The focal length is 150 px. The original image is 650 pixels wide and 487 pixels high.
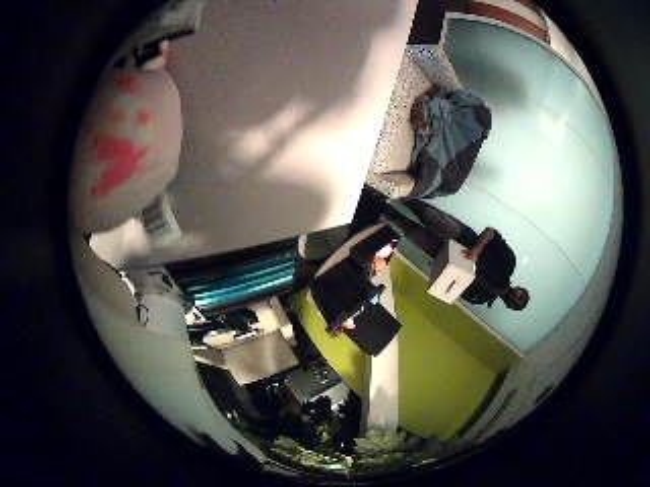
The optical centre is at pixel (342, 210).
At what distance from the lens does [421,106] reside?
65.0cm

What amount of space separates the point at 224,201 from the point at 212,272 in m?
0.17

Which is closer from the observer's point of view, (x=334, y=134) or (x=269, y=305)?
(x=334, y=134)

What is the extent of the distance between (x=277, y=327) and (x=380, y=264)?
103.1 centimetres

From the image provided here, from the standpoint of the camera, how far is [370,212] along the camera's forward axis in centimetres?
180.0

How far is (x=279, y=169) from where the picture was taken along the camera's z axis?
0.15 m

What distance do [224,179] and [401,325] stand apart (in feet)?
3.75

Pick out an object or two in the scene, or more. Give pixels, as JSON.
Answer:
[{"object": "teal floor", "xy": [539, 163]}, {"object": "yellow-green panel", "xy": [437, 345]}, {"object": "toy", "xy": [126, 147]}]

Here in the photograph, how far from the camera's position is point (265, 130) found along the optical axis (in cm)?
12.0

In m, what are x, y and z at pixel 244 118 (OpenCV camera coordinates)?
(-0.085, -0.074, 0.103)

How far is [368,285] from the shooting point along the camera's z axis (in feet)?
2.60

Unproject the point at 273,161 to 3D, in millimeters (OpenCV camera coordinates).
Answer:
(-72, -44, 140)

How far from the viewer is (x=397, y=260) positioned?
6.297 ft

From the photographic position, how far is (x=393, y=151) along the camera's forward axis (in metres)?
0.78

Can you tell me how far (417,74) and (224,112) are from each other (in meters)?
0.93

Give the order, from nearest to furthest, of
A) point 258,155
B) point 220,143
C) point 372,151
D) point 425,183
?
point 220,143 → point 258,155 → point 372,151 → point 425,183

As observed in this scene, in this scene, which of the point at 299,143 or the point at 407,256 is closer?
the point at 299,143

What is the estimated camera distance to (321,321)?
4.989ft
